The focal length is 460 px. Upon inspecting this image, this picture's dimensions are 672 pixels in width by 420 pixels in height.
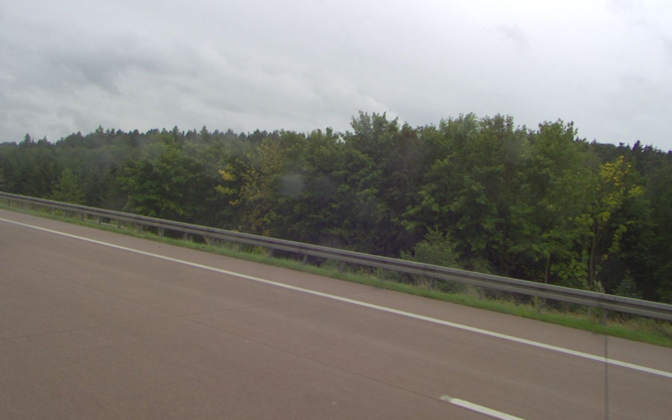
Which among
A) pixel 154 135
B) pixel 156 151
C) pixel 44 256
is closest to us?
pixel 44 256

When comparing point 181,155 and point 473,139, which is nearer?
point 473,139

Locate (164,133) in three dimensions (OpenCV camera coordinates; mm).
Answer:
(-22901, -9723, 61231)

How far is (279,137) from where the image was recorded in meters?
49.6

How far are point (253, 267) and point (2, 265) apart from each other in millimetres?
6051

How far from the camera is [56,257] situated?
9662 millimetres

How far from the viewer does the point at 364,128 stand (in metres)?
45.0

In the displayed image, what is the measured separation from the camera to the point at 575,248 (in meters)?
41.5

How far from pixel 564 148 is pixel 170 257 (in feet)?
110

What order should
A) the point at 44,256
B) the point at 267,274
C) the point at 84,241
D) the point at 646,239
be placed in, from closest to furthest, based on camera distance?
the point at 44,256
the point at 267,274
the point at 84,241
the point at 646,239

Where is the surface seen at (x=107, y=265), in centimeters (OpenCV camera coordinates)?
(-479, 112, 954)

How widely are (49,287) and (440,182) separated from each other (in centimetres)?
3641

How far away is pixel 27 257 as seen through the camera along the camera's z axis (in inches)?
357

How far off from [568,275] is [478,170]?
1209 centimetres

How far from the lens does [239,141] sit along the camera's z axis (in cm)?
5373

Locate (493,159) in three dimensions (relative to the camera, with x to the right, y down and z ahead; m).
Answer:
(12.32, -3.82, 36.73)

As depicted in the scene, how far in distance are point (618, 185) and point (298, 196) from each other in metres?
27.5

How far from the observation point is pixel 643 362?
7.24 m

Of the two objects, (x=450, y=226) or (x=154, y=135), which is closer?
(x=450, y=226)

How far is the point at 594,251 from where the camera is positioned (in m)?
36.4

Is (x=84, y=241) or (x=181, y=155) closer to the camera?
(x=84, y=241)

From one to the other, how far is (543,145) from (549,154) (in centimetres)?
143

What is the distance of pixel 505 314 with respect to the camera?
10.4 m
